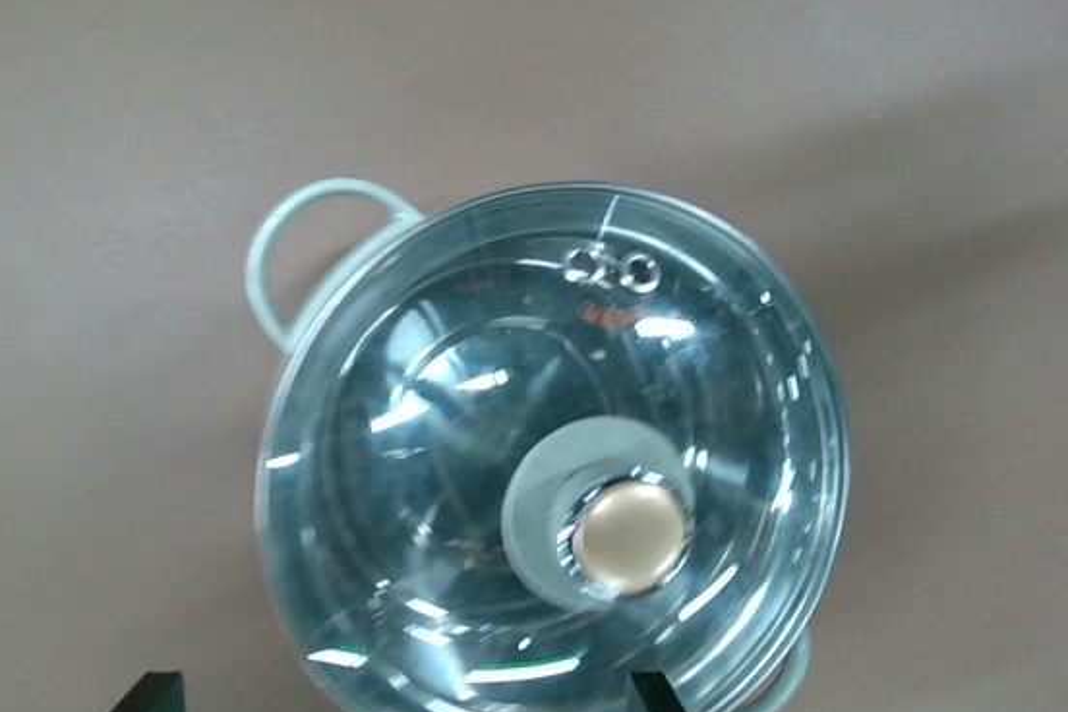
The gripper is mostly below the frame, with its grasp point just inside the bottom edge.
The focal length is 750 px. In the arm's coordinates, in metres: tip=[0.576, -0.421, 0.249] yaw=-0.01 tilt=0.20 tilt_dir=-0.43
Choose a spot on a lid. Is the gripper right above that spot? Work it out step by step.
Lid: pixel (554, 459)
Where the gripper would land: (349, 444)
Offset right in the image ≈ 0.063 m
Offset up in the image ≈ 0.027 m
Image right, in the arm's axes = (cos(yaw), sin(yaw)) = (cos(-0.01), sin(-0.01)) = (1.000, -0.010)
Image up, in the arm's axes = (-sin(yaw), cos(yaw)) = (0.010, 1.000)
Move = offset right * image right + offset up * image up = 0.063 * (1.000, -0.010) + 0.027 * (0.010, 1.000) = (0.063, 0.026) m
New position = tip + move = (0.576, -0.421) + (0.063, 0.026) = (0.639, -0.395) m
Length of the move = sqrt(0.063^2 + 0.026^2) = 0.068 m
Lined up (within 0.02 m)? 0.068 >= 0.02, so no
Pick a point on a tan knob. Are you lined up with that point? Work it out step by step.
Tan knob: pixel (631, 531)
Where the gripper would land: (349, 444)
Offset right in the image ≈ 0.081 m
Offset up in the image ≈ 0.008 m, ignoring height (the point only appears below the landing spot because of the viewpoint)
Image right, in the arm's axes = (cos(yaw), sin(yaw)) = (cos(-0.01), sin(-0.01)) = (1.000, -0.010)
Image up, in the arm's axes = (-sin(yaw), cos(yaw)) = (0.010, 1.000)
Move = offset right * image right + offset up * image up = 0.081 * (1.000, -0.010) + 0.008 * (0.010, 1.000) = (0.081, 0.007) m
New position = tip + move = (0.576, -0.421) + (0.081, 0.007) = (0.657, -0.414) m
Length of the move = sqrt(0.081^2 + 0.007^2) = 0.081 m
Lined up (within 0.02 m)? 0.081 >= 0.02, so no
